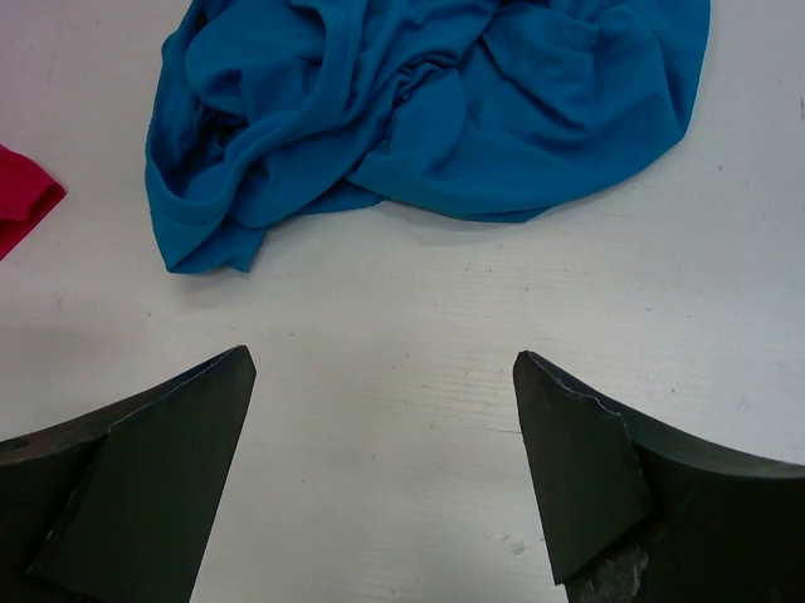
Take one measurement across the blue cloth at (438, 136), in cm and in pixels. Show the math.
True size ≈ 30.9 cm
Endpoints: (149, 136), (682, 136)
Size in the image = 682 - 149 = 533 px
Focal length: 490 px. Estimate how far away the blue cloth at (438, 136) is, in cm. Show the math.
Depth = focal length * true size / size in the image = 490 * 30.9 / 533 = 28.4 cm
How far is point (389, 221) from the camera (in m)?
0.307
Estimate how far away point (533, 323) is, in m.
0.276
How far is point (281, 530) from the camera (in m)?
0.259
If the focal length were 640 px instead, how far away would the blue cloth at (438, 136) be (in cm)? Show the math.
Depth = focal length * true size / size in the image = 640 * 30.9 / 533 = 37.1 cm
